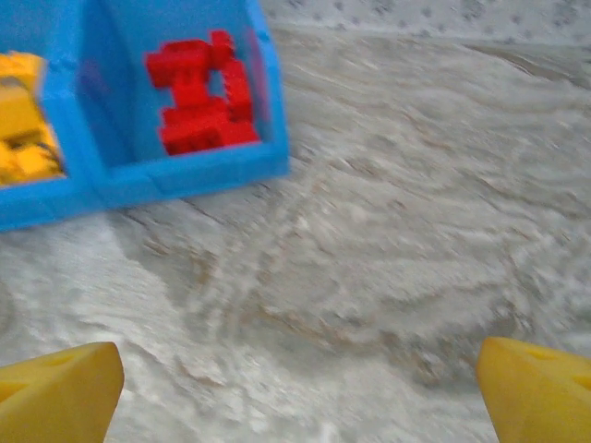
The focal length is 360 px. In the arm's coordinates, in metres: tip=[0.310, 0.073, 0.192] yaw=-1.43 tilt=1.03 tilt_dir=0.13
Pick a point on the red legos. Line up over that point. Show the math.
Red legos: at (201, 92)
Where the gripper would land: (301, 420)
Gap right in the picture ≈ -0.089 m
Gap up in the picture ≈ 0.276 m
Picture right, in the arm's axes = (cos(yaw), sin(yaw)) = (cos(-1.43), sin(-1.43)) = (0.140, -0.990)
Picture up, in the arm's axes = (-sin(yaw), cos(yaw)) = (0.990, 0.140)
Move = gap right × picture right + gap up × picture up = -0.089 × (0.140, -0.990) + 0.276 × (0.990, 0.140) = (0.261, 0.127) m
Goal = tip + move = (0.310, 0.073) + (0.261, 0.127) = (0.571, 0.200) m
Length of the move = √(0.261² + 0.127²) = 0.290 m
Lined up to begin with (within 0.02 m)? 0.290 ≥ 0.02, so no
